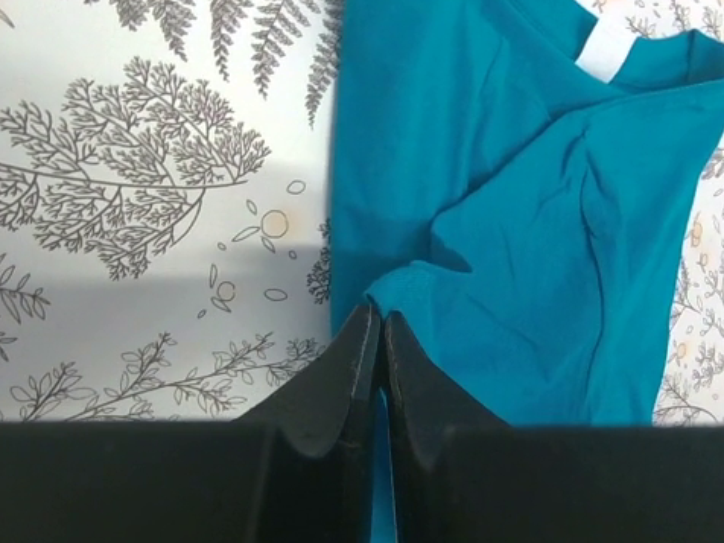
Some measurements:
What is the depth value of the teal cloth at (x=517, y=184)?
about 226 mm
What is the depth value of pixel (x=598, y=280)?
about 257 mm
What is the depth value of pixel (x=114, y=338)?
about 168 mm
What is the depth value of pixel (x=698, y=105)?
about 269 mm
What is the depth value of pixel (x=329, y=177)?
about 197 mm
